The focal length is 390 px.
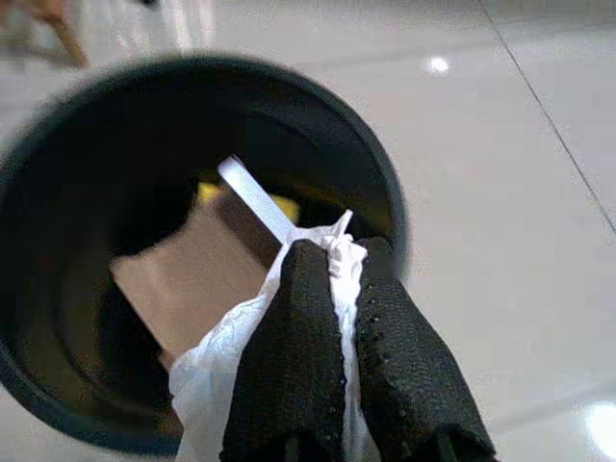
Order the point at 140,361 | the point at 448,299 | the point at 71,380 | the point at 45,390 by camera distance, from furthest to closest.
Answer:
the point at 448,299, the point at 140,361, the point at 71,380, the point at 45,390

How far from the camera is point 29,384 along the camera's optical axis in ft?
0.636

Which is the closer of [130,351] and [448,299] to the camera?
[130,351]

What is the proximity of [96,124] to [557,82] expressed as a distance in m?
0.684

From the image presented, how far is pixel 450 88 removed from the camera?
0.605 metres

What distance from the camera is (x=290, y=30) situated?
628mm

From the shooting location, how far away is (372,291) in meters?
0.069

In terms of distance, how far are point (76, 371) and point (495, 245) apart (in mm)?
485

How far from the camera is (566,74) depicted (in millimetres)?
631

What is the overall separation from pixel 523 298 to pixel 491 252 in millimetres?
69

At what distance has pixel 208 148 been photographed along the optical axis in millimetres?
341

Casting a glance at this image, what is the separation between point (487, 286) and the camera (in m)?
0.491

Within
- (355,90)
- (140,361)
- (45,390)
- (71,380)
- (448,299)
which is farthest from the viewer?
(355,90)

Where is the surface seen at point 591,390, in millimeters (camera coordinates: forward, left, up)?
(452, -339, -191)

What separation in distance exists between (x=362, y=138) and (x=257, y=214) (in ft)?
0.369

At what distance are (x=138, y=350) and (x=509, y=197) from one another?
1.652 ft

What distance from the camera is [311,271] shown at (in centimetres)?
7.2

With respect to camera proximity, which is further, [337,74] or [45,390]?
[337,74]

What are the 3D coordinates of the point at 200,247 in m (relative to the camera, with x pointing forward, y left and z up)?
(0.375, 0.101, -0.019)

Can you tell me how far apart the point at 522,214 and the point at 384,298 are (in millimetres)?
549

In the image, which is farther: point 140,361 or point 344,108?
point 140,361

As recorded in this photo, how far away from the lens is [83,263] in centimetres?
30.8

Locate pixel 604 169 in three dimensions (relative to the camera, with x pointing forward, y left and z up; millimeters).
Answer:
(566, -447, 88)
